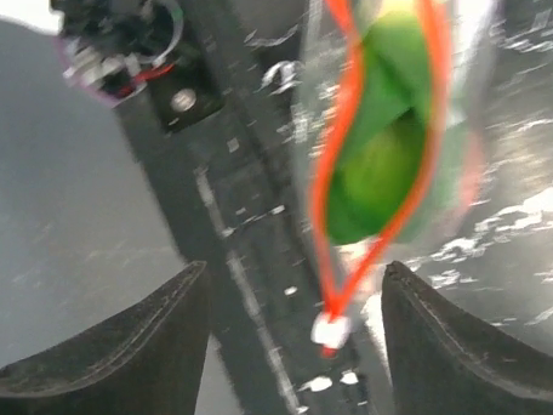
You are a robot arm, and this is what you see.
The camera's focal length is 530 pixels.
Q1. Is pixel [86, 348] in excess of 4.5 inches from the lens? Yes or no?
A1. no

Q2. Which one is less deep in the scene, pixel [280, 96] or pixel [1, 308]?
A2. pixel [280, 96]

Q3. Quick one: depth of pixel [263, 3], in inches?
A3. 19.7

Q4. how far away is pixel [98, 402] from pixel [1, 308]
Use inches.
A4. 24.3

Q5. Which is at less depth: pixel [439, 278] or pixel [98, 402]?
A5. pixel [98, 402]

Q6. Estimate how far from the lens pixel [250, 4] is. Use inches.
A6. 19.8

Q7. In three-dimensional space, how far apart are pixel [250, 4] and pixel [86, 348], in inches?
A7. 18.5

